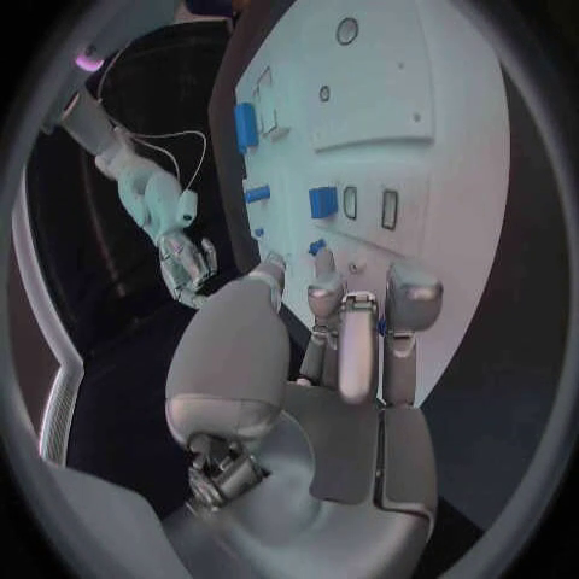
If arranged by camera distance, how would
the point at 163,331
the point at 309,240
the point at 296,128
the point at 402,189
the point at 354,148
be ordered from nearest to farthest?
the point at 402,189
the point at 354,148
the point at 296,128
the point at 309,240
the point at 163,331

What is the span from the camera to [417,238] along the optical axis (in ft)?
0.298

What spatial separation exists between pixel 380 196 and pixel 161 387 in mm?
1049

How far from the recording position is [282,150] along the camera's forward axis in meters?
0.186

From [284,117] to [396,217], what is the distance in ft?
0.505

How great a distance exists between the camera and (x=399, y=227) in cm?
10.0

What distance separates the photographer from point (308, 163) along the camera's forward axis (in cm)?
15.9

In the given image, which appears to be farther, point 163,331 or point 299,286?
point 163,331

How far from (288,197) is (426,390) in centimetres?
24.4

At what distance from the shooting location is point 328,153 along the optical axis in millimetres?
133

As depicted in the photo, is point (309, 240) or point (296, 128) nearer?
point (296, 128)

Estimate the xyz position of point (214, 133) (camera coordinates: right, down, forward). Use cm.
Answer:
(-27.7, -44.4, 43.4)

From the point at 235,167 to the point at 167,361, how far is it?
0.950m

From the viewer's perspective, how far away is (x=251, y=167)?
0.272 metres

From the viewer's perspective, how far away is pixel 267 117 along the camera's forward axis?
0.159m

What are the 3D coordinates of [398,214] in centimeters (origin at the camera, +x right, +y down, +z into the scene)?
(7.6, -4.3, 9.7)

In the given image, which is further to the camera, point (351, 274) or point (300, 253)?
point (300, 253)

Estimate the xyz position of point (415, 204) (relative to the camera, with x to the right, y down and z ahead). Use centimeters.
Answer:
(8.2, -4.5, 8.4)

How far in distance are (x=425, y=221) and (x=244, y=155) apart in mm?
341

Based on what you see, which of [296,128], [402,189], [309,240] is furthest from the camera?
[309,240]

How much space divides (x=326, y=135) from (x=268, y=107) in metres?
0.095

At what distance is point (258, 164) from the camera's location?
9.72 inches

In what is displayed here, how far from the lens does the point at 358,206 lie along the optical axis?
4.85 inches
